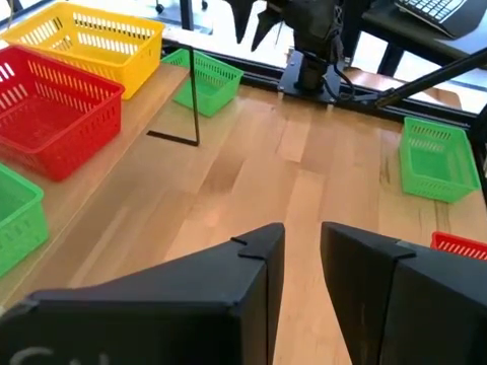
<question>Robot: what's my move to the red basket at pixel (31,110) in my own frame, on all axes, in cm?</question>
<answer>28.9 cm to the left, 0.9 cm up, 28.8 cm forward.</answer>
